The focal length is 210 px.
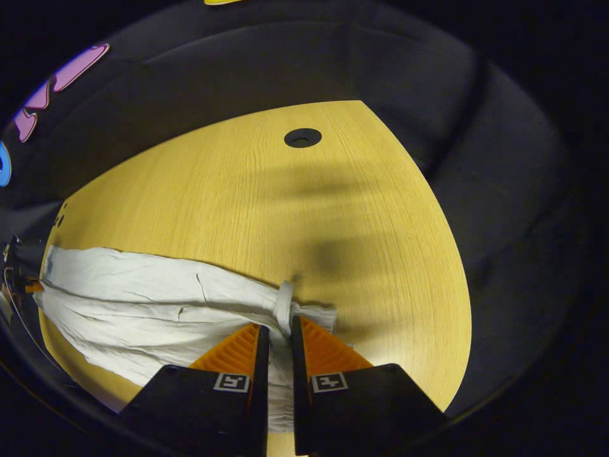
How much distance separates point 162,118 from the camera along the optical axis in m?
0.27

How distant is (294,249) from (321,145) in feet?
0.52

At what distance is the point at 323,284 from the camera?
5.90 inches

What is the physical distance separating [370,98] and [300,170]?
296 millimetres

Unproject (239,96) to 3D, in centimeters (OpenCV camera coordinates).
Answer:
(-10.8, -27.6, 28.6)

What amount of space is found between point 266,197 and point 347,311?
14.2 cm

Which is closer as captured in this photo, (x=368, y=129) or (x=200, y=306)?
(x=200, y=306)

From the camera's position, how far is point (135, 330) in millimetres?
124

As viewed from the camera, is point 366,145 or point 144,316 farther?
point 366,145

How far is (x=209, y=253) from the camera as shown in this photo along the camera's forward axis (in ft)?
0.56

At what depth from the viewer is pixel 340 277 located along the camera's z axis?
15.1 cm

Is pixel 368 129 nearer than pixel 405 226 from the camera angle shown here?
No

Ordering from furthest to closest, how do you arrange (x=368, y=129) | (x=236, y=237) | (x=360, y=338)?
(x=368, y=129)
(x=236, y=237)
(x=360, y=338)

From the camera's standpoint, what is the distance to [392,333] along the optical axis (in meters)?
0.12

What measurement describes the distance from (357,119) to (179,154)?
297 mm

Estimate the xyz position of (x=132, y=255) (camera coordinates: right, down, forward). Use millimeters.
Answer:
(-199, 35, 173)

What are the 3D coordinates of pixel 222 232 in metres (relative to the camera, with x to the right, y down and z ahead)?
(-0.078, 0.004, 0.183)

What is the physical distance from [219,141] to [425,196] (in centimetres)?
29.5

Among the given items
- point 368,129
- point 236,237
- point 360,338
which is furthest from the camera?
point 368,129

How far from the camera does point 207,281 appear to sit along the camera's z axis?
151mm

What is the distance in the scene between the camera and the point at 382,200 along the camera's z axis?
0.18 meters

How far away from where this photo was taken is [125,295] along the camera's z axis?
0.479 ft
